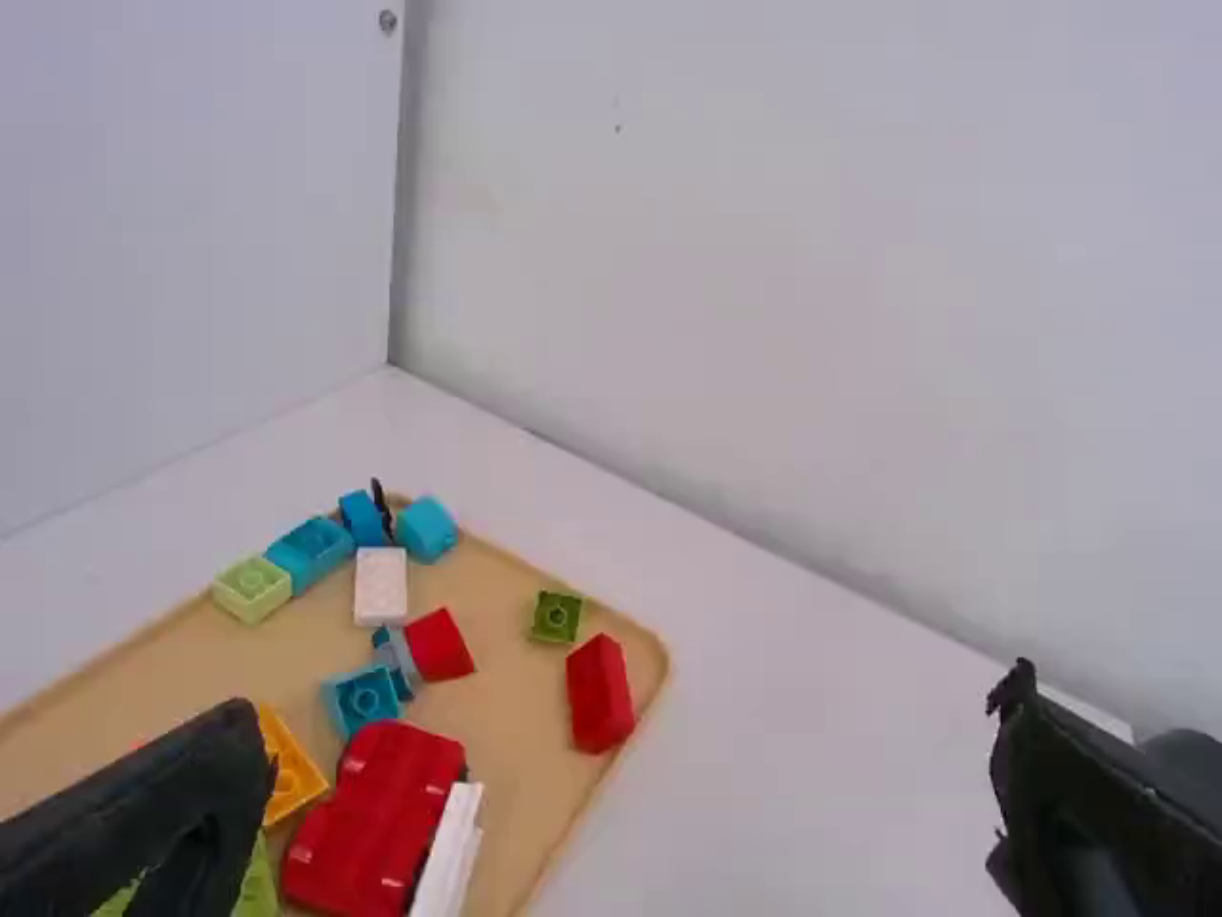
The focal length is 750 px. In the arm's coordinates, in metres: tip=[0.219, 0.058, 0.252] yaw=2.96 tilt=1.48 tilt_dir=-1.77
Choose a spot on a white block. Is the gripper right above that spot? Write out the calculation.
White block: pixel (382, 587)
Where the gripper would land: below the image
Gap right in the image: about -0.100 m
Gap up in the image: about 0.310 m
Image right, in the arm's axes = (cos(yaw), sin(yaw)) = (cos(2.96), sin(2.96)) = (-0.984, 0.181)
Image up, in the arm's axes = (-sin(yaw), cos(yaw)) = (-0.181, -0.984)
Move = gap right * image right + gap up * image up = -0.100 * (-0.984, 0.181) + 0.310 * (-0.181, -0.984) = (0.042, -0.323) m
Target = tip + move = (0.219, 0.058) + (0.042, -0.323) = (0.261, -0.265) m
Distance to move = sqrt(0.042^2 + (-0.323)^2) = 0.326 m
Lined up (within 0.02 m)? 0.326 >= 0.02, so no
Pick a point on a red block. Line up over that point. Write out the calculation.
Red block: pixel (600, 696)
Where the gripper would land: below the image
Gap right in the image: about 0.046 m
Gap up in the image: about 0.237 m
Image right, in the arm's axes = (cos(yaw), sin(yaw)) = (cos(2.96), sin(2.96)) = (-0.984, 0.181)
Image up, in the arm's axes = (-sin(yaw), cos(yaw)) = (-0.181, -0.984)
Move = gap right * image right + gap up * image up = 0.046 * (-0.984, 0.181) + 0.237 * (-0.181, -0.984) = (-0.088, -0.225) m
Target = tip + move = (0.219, 0.058) + (-0.088, -0.225) = (0.131, -0.167) m
Distance to move = sqrt((-0.088)^2 + (-0.225)^2) = 0.242 m
Lined up before the move (within 0.02 m)? 0.242 >= 0.02, so no
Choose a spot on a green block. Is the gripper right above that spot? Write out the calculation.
Green block: pixel (554, 614)
Where the gripper would land: below the image
Gap right in the image: about 0.014 m
Gap up in the image: about 0.309 m
Image right, in the arm's axes = (cos(yaw), sin(yaw)) = (cos(2.96), sin(2.96)) = (-0.984, 0.181)
Image up, in the arm's axes = (-sin(yaw), cos(yaw)) = (-0.181, -0.984)
Move = gap right * image right + gap up * image up = 0.014 * (-0.984, 0.181) + 0.309 * (-0.181, -0.984) = (-0.070, -0.302) m
Target = tip + move = (0.219, 0.058) + (-0.070, -0.302) = (0.149, -0.244) m
Distance to move = sqrt((-0.070)^2 + (-0.302)^2) = 0.310 m
Lined up (within 0.02 m)? 0.310 >= 0.02, so no
